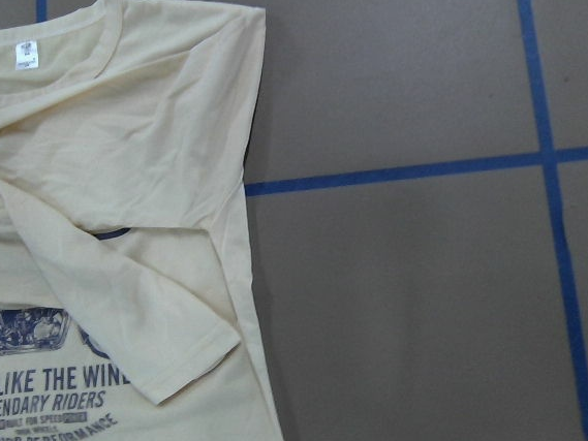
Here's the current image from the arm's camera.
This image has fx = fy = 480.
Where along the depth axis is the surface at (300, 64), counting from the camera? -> approximately 37.7 centimetres
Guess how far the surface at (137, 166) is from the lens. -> approximately 39.0 centimetres
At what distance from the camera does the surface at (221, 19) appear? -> approximately 38.7 centimetres
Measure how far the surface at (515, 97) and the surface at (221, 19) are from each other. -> approximately 23.6 centimetres
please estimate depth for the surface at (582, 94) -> approximately 34.1 centimetres
